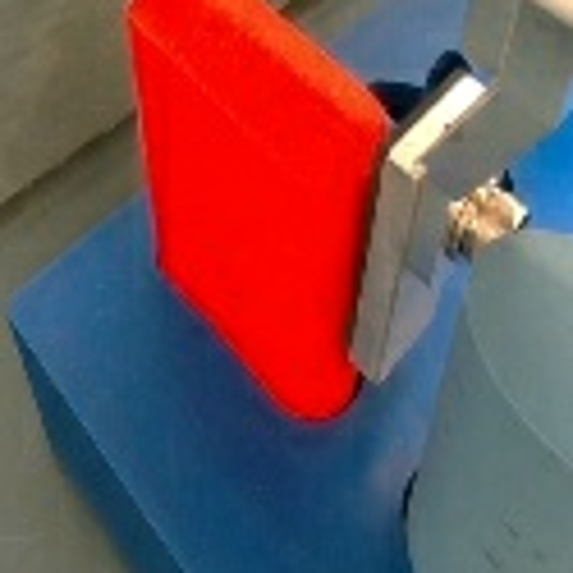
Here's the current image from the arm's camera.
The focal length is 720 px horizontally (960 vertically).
[request] The spot at pixel (x=327, y=405) — depth? Report lengths in cm.
[reply] 14.4
[request] I'd like to know which is nearer the camera: the spot at pixel (x=162, y=126) or the spot at pixel (x=373, y=126).
[reply] spot at pixel (x=373, y=126)
[request] Quick one: depth of the spot at pixel (x=107, y=410)? Report lengths in cm.
[reply] 14.9
[request] Need the farther of the spot at pixel (x=534, y=350) and the spot at pixel (x=355, y=446) from the camera.
[reply] spot at pixel (x=355, y=446)
[request] Depth to the spot at pixel (x=492, y=515), please. Report lengths in cm.
[reply] 9.7
[request] Please give distance of the spot at pixel (x=162, y=126) from the spot at pixel (x=327, y=405). Report lengths in cm.
[reply] 5.2
